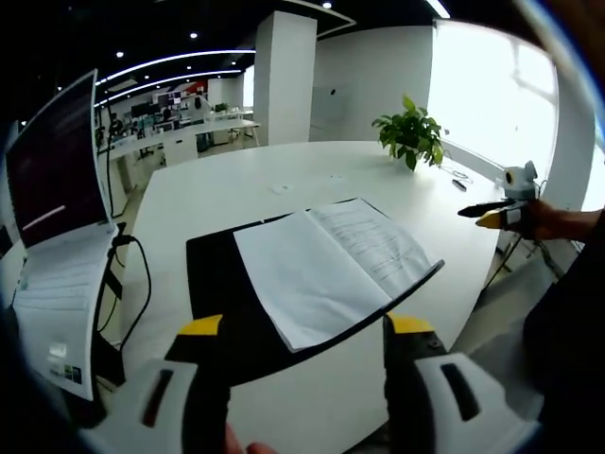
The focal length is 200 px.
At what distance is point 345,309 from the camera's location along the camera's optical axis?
280 millimetres

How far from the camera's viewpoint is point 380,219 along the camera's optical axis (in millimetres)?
488

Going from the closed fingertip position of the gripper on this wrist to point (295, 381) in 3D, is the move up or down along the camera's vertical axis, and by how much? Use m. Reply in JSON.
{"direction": "down", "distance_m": 0.133}

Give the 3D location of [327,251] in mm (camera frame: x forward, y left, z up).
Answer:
(384, -44, -46)

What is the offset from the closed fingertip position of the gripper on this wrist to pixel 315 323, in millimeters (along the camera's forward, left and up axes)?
(147, -11, -78)

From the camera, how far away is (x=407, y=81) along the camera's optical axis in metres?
1.88

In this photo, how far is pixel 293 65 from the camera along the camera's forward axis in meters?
2.19

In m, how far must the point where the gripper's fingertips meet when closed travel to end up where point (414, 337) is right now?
0.06

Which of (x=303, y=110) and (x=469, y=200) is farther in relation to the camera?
(x=303, y=110)

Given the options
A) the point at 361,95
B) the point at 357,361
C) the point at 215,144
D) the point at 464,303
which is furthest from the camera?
the point at 215,144

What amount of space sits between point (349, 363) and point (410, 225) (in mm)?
400

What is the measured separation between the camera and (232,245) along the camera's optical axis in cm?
39.2

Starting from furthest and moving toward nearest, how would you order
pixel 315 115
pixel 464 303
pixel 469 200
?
pixel 315 115, pixel 469 200, pixel 464 303

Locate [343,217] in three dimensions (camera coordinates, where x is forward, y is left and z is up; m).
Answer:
(0.484, -0.095, 0.025)

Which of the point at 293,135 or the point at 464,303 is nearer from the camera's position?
the point at 464,303

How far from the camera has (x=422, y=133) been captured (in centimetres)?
75.9

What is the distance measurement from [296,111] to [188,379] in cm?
320.8

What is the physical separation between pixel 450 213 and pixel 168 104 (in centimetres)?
534.8

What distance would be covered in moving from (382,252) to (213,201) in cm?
46.9

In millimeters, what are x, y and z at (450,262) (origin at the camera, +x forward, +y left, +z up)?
(370, -340, -82)

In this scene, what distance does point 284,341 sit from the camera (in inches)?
9.36

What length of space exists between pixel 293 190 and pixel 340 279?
1.176 ft

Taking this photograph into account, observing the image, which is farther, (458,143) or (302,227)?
(458,143)

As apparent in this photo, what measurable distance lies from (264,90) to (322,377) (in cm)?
313.6

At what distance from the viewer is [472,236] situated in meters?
0.46

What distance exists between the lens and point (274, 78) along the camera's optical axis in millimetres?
2187

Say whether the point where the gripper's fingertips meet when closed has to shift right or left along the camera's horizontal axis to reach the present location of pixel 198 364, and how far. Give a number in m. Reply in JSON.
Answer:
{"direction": "left", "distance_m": 0.044}
